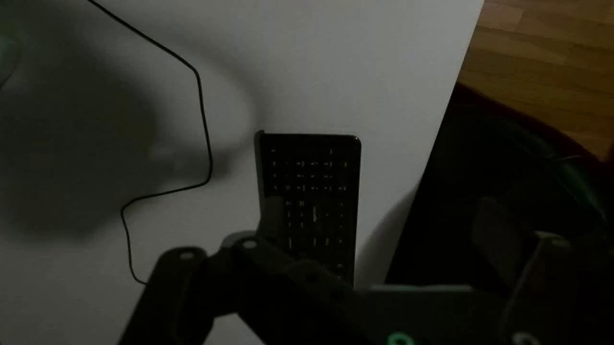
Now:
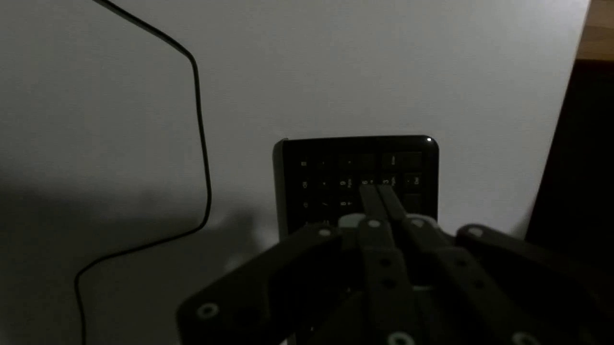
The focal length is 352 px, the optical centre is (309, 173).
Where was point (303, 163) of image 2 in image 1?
[273, 150]
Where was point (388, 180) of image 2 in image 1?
[328, 163]
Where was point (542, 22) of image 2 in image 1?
[433, 68]
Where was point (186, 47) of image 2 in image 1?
[191, 63]
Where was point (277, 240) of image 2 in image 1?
[257, 193]
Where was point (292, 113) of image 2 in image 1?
[267, 114]
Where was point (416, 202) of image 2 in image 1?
[345, 177]
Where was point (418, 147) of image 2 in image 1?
[348, 143]
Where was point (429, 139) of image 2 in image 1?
[356, 138]
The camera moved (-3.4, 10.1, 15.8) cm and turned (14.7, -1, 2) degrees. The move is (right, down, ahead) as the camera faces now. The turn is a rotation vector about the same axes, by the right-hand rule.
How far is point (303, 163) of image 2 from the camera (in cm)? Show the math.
In image 1: (273, 150)
Lens distortion: small
Without the rotation = (273, 150) rotated by (-14.7, 1, -2) degrees = (279, 242)
Disparity in y = 242 − 163 = 79 px
Pixels from centre = 242 − 173 = 69 px
Depth = (focal length × move down − pixels from centre × move ahead) / disparity = (352 × 10.1 − 69 × 15.8) / 79 = (3555.2 − 1090.2) / 79 = 2465 / 79 = 31.2 cm
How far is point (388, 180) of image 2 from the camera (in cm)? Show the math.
In image 1: (328, 163)
Lens distortion: small
Without the rotation = (328, 163) rotated by (-14.7, 1, -2) degrees = (336, 254)
Disparity in y = 254 − 180 = 74 px
Pixels from centre = 254 − 173 = 81 px
Depth = (focal length × move down − pixels from centre × move ahead) / disparity = (352 × 10.1 − 81 × 15.8) / 74 = (3555.2 − 1279.8) / 74 = 2275.4 / 74 = 30.7 cm
